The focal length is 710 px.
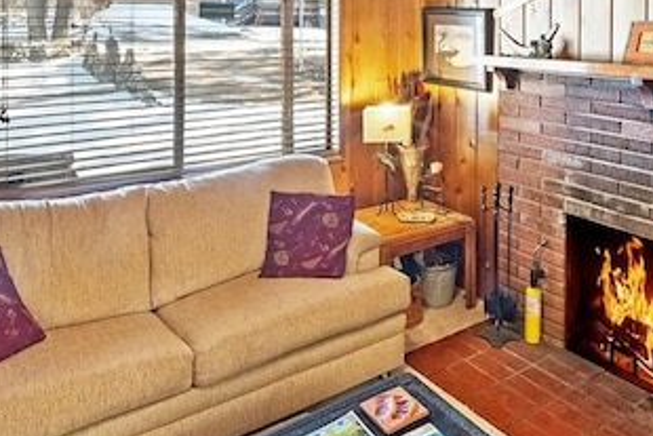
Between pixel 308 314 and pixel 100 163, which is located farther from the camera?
pixel 100 163

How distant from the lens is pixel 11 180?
3.42 meters

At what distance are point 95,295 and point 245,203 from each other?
2.63 feet

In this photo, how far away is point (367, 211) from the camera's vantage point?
172 inches

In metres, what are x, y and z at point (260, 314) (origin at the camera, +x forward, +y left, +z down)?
(2.97, 0.26, 0.39)

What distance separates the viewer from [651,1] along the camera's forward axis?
301 cm

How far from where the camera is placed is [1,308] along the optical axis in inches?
108

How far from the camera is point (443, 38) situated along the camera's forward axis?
13.9ft

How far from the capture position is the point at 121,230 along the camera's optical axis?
3.20 m

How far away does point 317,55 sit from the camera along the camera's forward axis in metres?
4.21

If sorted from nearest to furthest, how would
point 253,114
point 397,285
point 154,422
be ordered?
1. point 154,422
2. point 397,285
3. point 253,114

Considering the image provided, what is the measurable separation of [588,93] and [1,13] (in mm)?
2706

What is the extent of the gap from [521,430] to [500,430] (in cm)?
9

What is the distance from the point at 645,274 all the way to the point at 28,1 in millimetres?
3099

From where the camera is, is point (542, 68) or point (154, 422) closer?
point (154, 422)

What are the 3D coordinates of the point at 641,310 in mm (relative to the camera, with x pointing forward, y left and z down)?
(3259, -1512, 445)

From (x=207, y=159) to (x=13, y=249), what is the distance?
1212mm

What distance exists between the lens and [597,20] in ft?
10.8

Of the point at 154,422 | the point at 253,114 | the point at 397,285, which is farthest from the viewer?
the point at 253,114

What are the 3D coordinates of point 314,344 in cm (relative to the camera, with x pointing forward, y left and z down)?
(310, 4, 54)

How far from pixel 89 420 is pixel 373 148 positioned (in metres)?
2.49

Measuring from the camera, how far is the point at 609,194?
3.28 metres
